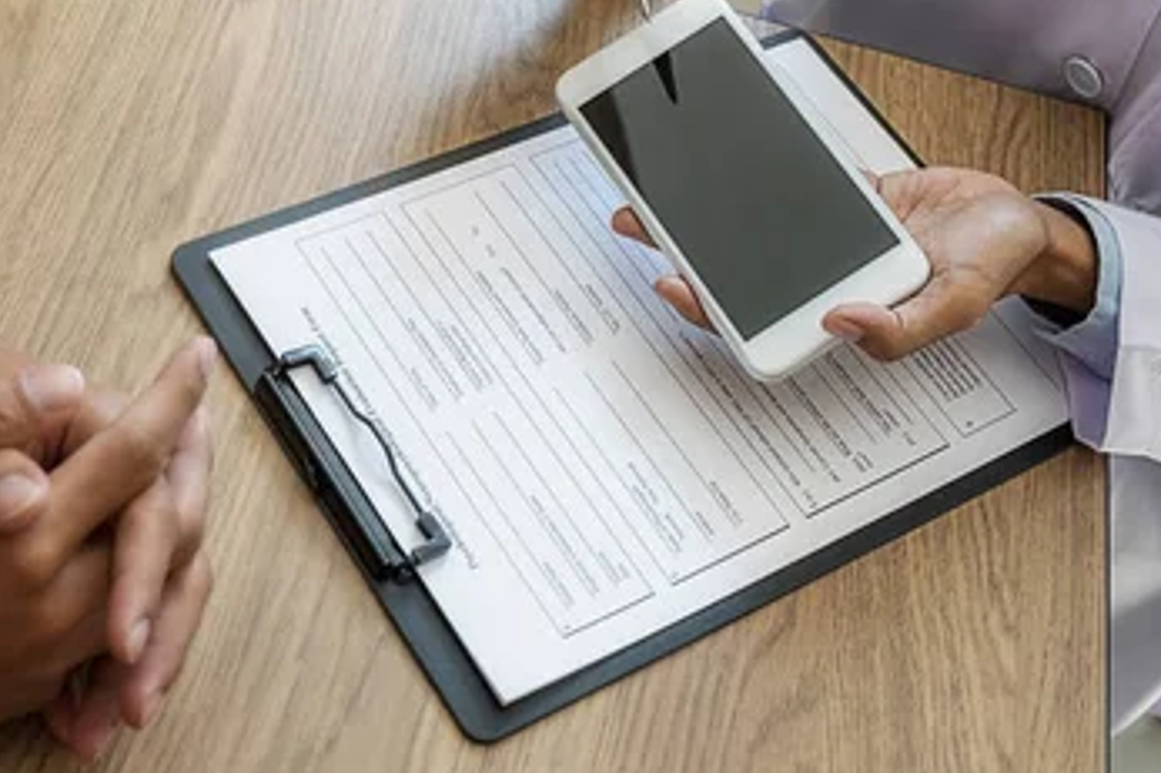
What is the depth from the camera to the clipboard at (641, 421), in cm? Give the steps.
Edge pixels: (401, 642), (1021, 324)
Real size across the line of sight ~ 27.9 cm
Size in pixels = sqrt((1021 - 401)**2 + (642 - 324)**2) = 697 px
Focal length ~ 1680 px
Depth = focal length * real size / size in pixels = 1680 * 27.9 / 697 = 67.2 cm
